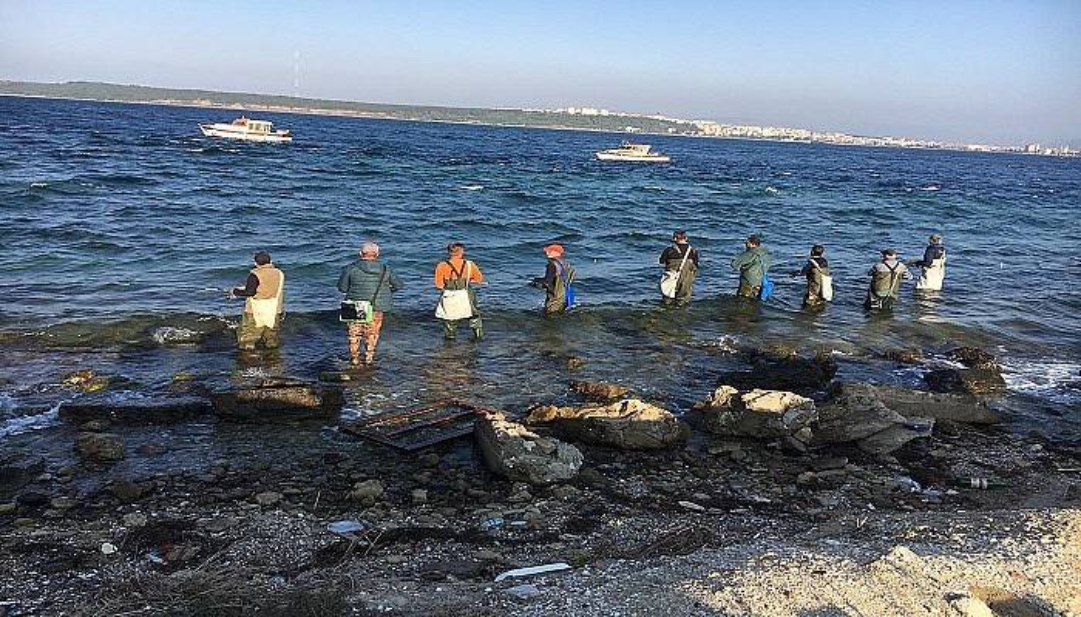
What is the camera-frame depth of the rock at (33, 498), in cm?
793.0
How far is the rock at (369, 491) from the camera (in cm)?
828.1
